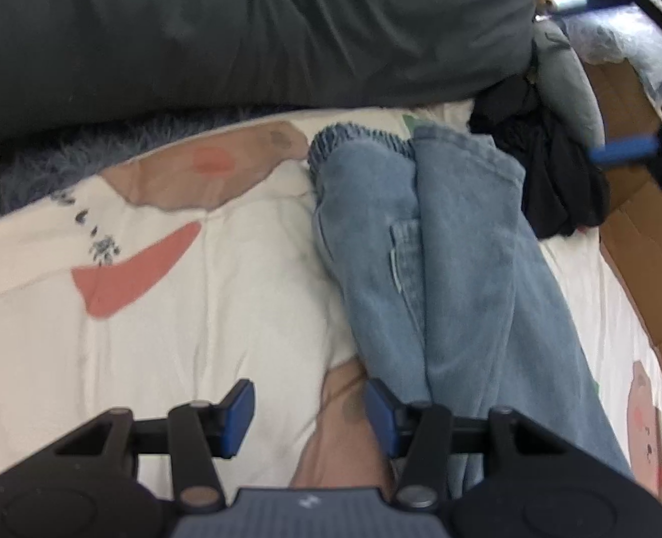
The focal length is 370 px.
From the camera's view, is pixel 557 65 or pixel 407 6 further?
pixel 557 65

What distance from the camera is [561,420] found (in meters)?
0.27

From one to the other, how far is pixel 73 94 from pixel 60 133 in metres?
0.05

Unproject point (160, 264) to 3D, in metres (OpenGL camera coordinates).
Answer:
(-0.108, 0.004, -0.217)

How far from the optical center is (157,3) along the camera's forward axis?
0.19 m

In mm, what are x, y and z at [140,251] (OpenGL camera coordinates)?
(-123, 13, -216)

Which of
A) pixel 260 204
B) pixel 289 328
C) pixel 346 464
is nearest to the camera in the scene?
pixel 346 464

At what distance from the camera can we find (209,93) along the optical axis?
0.967 ft

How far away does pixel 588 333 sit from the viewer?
1.240 ft

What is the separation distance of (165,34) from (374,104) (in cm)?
27.1

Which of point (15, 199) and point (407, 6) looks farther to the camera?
point (407, 6)

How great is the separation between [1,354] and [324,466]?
0.19m

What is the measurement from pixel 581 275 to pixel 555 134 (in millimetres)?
201

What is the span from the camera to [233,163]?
29.4cm

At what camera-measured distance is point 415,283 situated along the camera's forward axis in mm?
240

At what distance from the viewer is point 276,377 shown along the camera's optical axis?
8.19 inches

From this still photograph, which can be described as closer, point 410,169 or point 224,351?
point 224,351

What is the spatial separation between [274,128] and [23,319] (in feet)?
0.90

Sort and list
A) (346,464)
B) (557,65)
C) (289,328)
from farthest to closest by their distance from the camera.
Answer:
(557,65)
(289,328)
(346,464)

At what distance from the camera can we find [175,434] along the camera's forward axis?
3.05 inches

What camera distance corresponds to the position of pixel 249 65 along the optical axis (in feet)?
0.95

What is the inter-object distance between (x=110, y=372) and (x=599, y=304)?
0.57 m

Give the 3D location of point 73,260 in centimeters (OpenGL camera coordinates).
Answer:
(-15.2, 0.8, -18.0)
